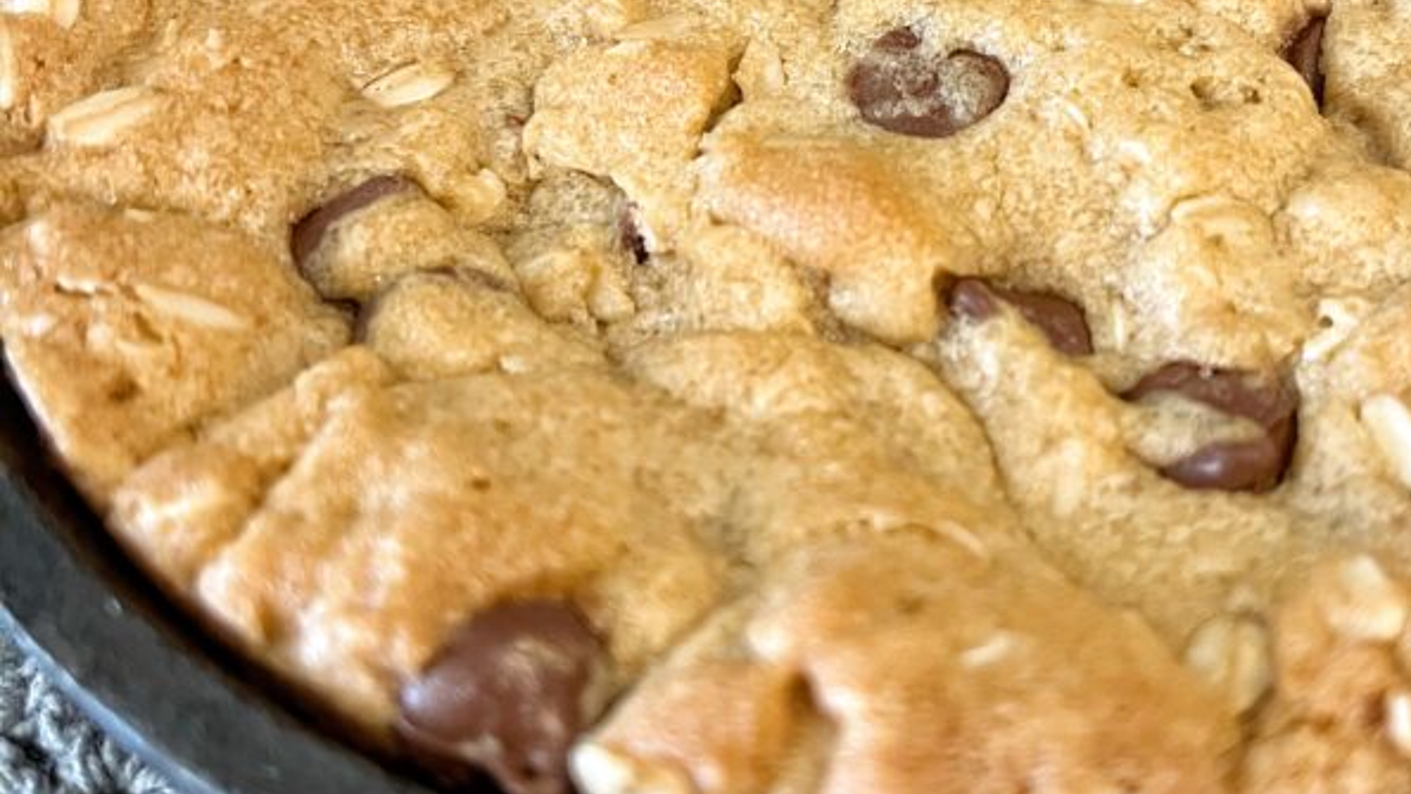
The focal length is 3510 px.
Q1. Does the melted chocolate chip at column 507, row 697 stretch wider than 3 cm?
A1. nope

